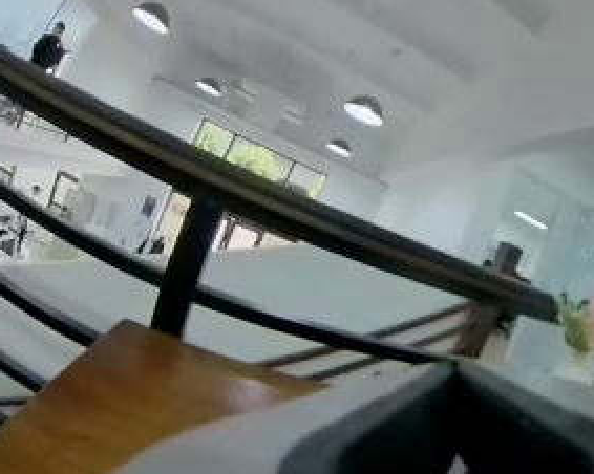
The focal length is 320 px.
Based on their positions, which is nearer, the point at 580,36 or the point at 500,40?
the point at 580,36

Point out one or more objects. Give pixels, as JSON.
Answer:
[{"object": "table", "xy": [74, 447]}]

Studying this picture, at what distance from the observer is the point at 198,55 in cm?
645.5

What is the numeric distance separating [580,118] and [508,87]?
159.8 cm

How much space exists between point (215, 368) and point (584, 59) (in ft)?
10.855

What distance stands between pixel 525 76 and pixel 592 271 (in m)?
3.090

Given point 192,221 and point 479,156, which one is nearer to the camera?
point 192,221

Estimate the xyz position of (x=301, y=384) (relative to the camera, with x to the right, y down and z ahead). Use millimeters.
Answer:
(-7, 320, 697)

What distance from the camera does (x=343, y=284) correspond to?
2.220 meters

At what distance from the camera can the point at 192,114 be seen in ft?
22.218

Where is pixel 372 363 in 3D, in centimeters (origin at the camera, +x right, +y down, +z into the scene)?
(47.8, 90.7, 217.0)

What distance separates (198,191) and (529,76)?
11.851 ft

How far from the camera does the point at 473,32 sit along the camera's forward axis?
3.312 metres

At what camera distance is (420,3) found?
3.412m

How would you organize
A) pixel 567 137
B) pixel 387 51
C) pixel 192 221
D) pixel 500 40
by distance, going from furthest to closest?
pixel 387 51 > pixel 500 40 > pixel 567 137 > pixel 192 221

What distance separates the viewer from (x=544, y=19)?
2.544 m

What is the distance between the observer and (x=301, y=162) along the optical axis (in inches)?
269.79

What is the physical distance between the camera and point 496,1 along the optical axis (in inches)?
103.36
